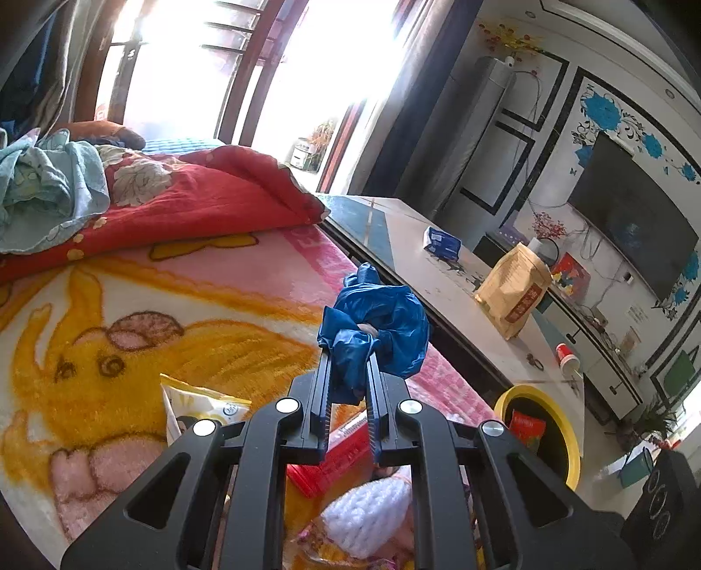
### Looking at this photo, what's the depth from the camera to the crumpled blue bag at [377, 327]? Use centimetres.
Looks like 13.7 centimetres.

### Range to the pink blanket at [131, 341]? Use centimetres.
It's roughly 18.4 centimetres from the lens.

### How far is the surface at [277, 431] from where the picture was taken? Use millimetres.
Roughly 67 millimetres.

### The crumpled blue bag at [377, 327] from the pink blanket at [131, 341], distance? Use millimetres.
About 221 millimetres, straight-line.

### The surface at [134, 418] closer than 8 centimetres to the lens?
No

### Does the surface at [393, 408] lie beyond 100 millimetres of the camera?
No

